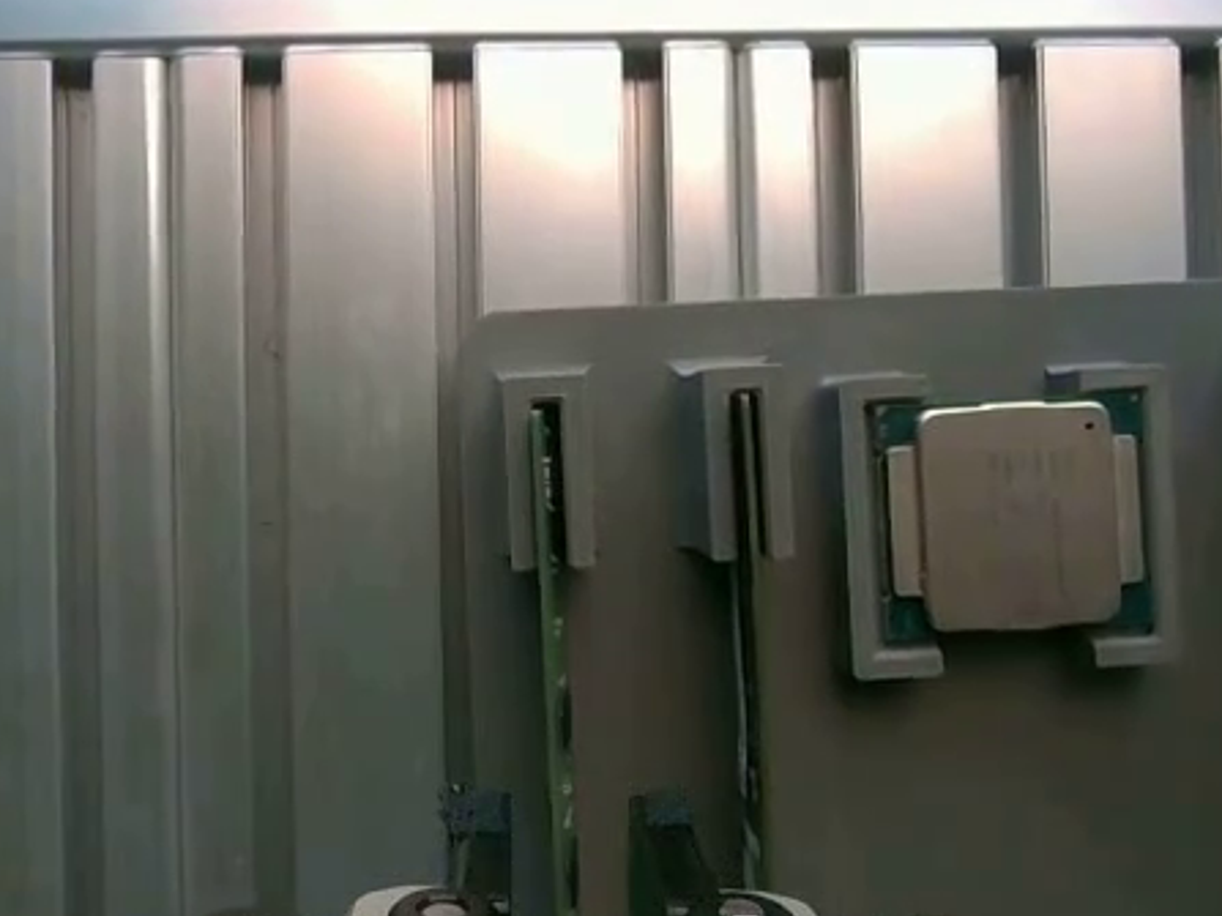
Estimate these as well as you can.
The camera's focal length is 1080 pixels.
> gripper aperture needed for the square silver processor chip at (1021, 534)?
Close to 3.8 cm.
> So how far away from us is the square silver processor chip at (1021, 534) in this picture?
It's about 20.4 cm away.
